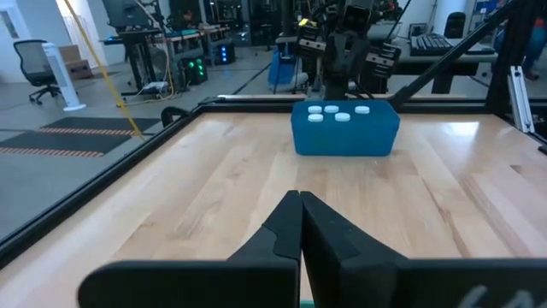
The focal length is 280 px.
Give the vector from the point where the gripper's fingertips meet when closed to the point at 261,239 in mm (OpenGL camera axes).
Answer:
(-13, -1, 42)

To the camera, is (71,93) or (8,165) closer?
(8,165)

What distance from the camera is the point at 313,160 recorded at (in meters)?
0.484

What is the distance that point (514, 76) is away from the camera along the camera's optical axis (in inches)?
22.51

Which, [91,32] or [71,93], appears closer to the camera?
[71,93]

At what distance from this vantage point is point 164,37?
400.0 cm

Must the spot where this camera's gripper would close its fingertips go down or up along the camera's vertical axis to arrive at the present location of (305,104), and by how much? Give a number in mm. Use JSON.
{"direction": "up", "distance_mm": 123}

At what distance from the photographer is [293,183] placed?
0.422m

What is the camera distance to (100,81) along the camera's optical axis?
212.00 inches

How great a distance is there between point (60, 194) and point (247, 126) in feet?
6.749

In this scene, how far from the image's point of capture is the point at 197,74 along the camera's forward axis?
4802 mm

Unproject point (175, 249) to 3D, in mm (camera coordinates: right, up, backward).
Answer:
(-113, -105, -312)

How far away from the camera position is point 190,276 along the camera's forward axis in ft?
0.117

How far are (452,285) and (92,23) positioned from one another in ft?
19.228

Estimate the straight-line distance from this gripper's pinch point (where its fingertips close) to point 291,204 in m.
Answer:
0.019

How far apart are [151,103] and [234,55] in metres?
2.125

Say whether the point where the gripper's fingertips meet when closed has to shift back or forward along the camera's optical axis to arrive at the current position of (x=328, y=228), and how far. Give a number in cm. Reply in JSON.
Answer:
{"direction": "back", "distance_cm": 3.5}

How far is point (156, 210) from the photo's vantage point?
38.0 centimetres

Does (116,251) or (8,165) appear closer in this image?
(116,251)

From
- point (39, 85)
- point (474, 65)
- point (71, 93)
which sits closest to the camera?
point (474, 65)

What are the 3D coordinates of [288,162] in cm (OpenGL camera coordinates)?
(2.2, -0.9, -48.3)

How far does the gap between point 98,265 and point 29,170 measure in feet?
9.319

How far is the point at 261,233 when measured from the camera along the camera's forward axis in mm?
72

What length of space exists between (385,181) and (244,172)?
0.222 m

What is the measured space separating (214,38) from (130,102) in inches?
78.37

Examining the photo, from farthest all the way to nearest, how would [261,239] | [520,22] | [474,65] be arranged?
[474,65], [520,22], [261,239]

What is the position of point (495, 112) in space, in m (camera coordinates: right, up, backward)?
(0.498, 0.100, -0.622)
